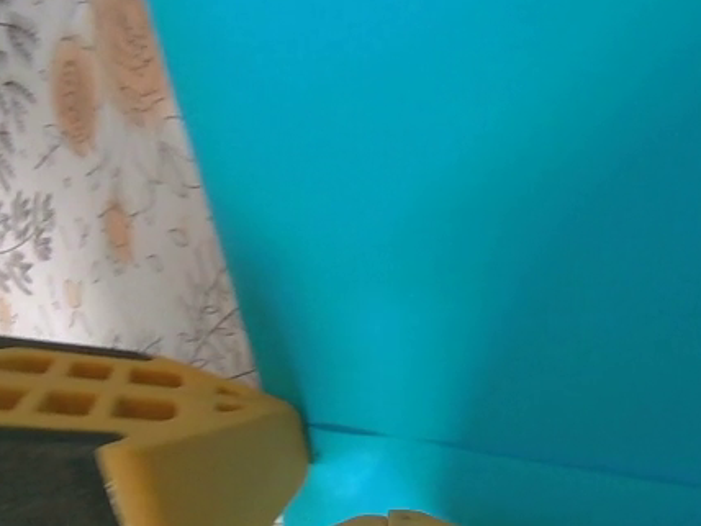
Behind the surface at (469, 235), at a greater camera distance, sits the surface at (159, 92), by 55 millimetres.
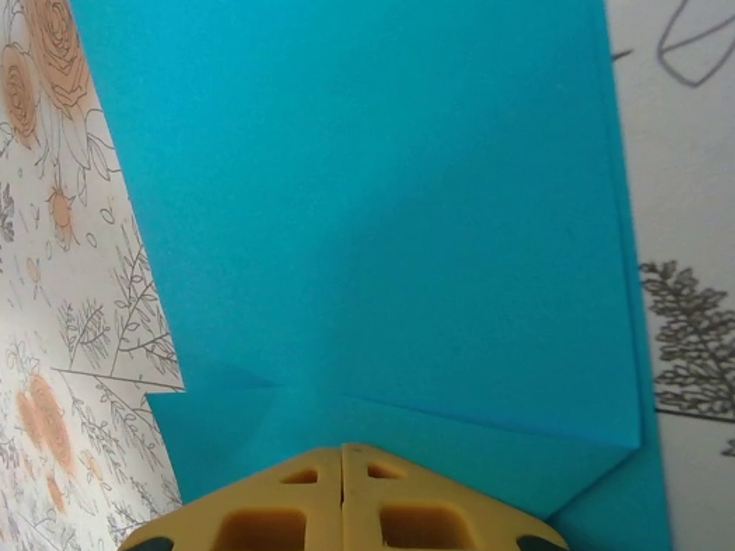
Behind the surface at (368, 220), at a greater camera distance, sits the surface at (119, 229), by 55 millimetres.
